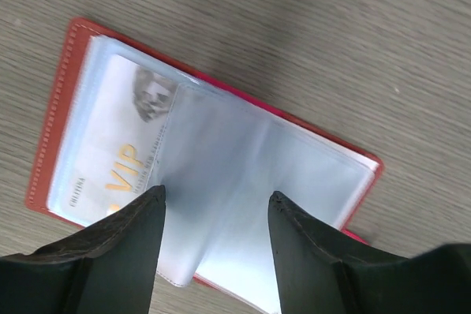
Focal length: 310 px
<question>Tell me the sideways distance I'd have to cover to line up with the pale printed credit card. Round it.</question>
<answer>5 centimetres to the left</answer>
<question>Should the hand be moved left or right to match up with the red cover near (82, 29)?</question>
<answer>left</answer>
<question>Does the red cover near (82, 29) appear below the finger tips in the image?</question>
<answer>no</answer>
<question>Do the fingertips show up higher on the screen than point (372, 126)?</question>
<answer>no</answer>
